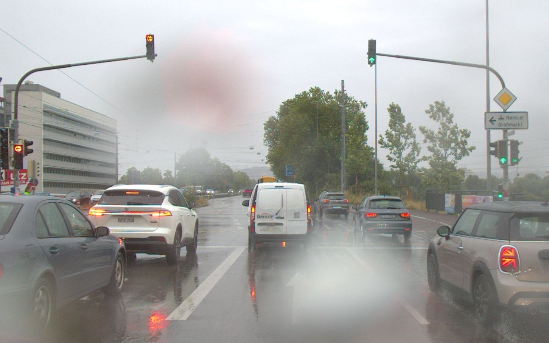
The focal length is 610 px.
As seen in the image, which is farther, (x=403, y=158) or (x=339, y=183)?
(x=339, y=183)

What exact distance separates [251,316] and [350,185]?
56052 millimetres

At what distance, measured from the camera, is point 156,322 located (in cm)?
1239

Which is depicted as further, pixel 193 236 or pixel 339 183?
pixel 339 183

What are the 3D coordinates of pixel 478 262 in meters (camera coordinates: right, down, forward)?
(2.47, 1.05, 7.27)

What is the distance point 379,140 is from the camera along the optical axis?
49126 millimetres

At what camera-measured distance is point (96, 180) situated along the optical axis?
12504 mm

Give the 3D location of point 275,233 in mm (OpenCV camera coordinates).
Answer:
(22, 1535, 15963)

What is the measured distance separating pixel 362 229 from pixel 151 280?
897 centimetres

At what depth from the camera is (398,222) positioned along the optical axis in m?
19.6

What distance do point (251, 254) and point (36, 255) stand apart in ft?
31.7

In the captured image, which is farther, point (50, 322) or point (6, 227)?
point (50, 322)

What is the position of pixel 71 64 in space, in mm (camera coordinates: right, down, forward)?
(-7026, -3524, 21711)

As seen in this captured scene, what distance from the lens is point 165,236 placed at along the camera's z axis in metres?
12.7

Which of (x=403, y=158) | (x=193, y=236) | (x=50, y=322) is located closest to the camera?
(x=50, y=322)

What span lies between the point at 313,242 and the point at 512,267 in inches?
379

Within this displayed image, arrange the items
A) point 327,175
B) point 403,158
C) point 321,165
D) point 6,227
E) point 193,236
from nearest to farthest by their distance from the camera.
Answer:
point 6,227, point 193,236, point 403,158, point 327,175, point 321,165

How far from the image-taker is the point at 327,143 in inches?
2974

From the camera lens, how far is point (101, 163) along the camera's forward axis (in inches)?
495

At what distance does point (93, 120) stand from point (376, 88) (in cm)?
4205

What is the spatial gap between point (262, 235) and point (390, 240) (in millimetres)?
5392

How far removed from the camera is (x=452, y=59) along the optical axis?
21.4 metres

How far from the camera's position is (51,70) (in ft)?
71.4
